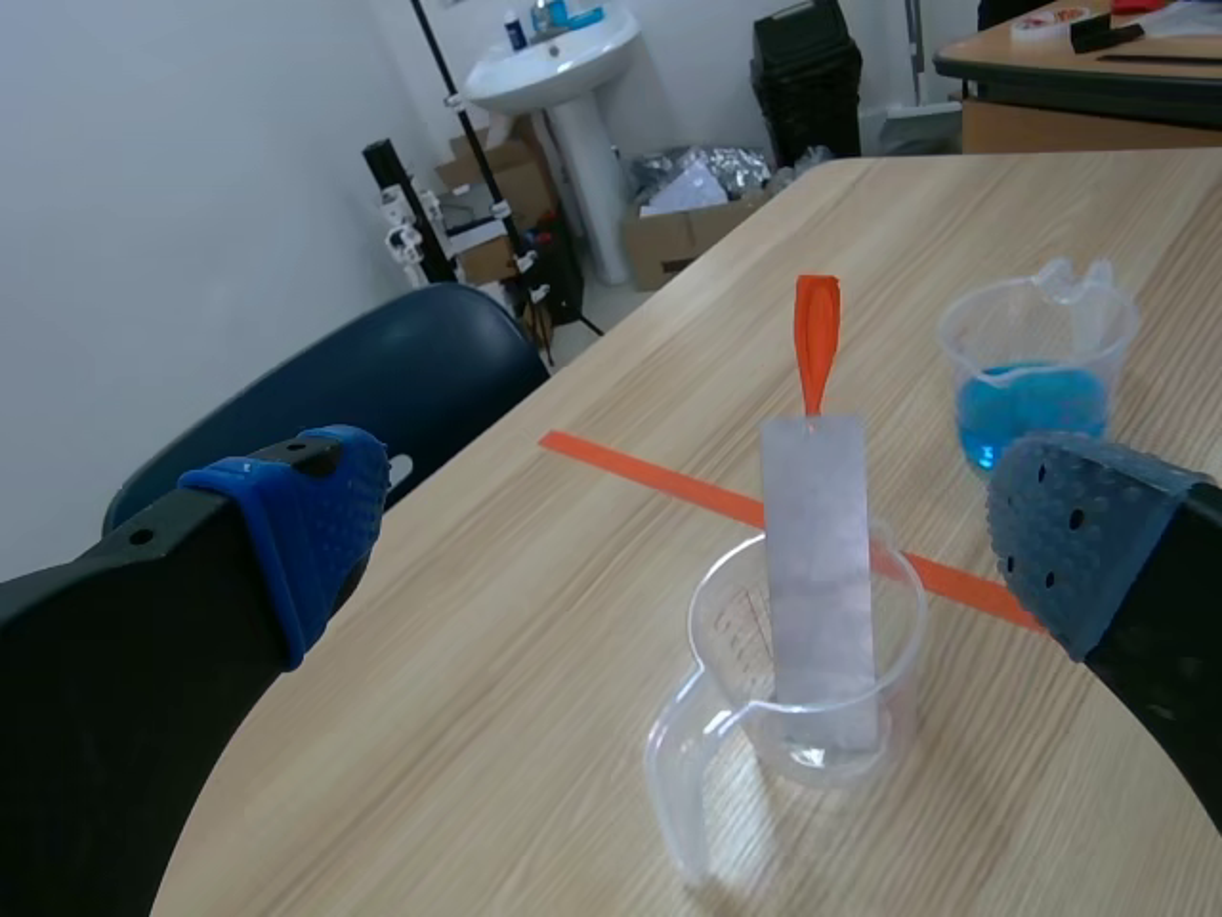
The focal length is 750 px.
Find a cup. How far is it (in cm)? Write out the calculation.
Pixel: (728, 696)
Endpoints: (706, 574), (837, 786)
Apparent size = √((837 − 706)² + (786 − 574)²) = 249 px
Actual size ≈ 10.6 cm
Depth = focal length × actual size ÷ apparent size = 750 × 10.6 ÷ 249 = 31.9 cm
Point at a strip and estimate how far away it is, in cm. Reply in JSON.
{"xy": [944, 581], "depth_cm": 38.8}
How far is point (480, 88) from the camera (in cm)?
214.8
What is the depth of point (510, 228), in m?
1.81
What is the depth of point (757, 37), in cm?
224.2
